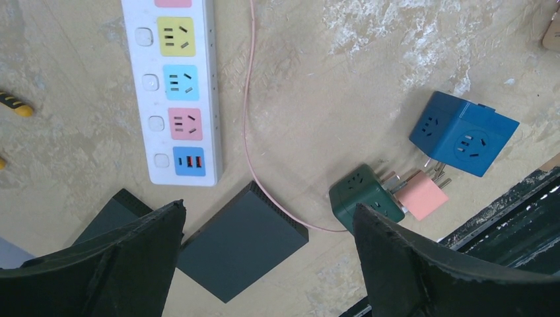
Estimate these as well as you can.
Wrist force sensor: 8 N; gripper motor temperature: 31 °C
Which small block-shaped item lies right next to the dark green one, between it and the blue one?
the pink plug block
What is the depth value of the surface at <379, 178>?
about 0.308 m
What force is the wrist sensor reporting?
The wrist sensor is reporting a force of 8 N.
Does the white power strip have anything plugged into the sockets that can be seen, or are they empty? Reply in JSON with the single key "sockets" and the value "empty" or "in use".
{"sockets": "empty"}
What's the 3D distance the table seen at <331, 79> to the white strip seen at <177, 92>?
about 0.159 m
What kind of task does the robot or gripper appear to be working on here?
handling or sorting electrical plugs
